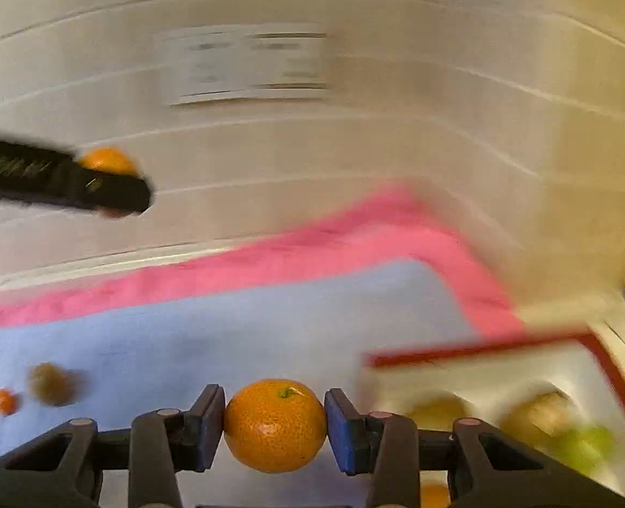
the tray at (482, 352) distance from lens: 12.0 inches
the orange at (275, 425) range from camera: 4.4 inches
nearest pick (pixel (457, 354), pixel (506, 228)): pixel (457, 354)
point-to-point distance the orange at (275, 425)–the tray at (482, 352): 9.7 inches
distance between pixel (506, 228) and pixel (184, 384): 13.7 inches
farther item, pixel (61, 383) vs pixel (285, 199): pixel (285, 199)
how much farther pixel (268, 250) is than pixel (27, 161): 15.4 inches
